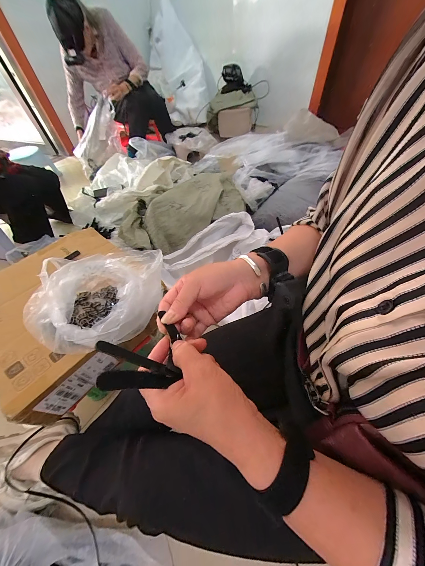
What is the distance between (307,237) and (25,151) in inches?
73.96

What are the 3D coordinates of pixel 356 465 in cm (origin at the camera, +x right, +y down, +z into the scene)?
(12.7, 16.1, 18.4)

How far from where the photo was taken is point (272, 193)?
1.115m

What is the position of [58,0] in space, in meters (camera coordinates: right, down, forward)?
(-0.586, -1.074, 0.794)

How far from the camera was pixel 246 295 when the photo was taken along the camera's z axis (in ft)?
0.861

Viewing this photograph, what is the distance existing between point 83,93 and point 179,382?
73.26 inches

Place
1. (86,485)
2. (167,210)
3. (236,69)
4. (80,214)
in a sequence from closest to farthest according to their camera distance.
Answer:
(86,485)
(167,210)
(80,214)
(236,69)

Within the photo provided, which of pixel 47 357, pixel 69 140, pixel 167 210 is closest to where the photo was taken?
pixel 47 357

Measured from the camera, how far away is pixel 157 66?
1718mm

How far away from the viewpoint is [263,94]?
1654mm

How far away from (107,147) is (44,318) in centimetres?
135.9

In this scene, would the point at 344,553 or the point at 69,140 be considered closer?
the point at 344,553

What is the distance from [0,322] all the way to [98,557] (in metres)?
0.525

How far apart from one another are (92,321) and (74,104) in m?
1.530

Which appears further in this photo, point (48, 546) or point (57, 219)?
point (57, 219)

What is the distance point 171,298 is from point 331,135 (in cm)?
165.2

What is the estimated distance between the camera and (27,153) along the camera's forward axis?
1356mm

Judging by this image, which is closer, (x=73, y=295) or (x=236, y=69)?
(x=73, y=295)

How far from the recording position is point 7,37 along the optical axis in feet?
3.606

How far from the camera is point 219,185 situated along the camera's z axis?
0.893m

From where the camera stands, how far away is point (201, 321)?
0.280 metres

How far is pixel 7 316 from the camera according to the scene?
46.6 centimetres

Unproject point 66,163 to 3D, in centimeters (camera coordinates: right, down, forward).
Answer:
(-110.9, -91.2, 159.2)
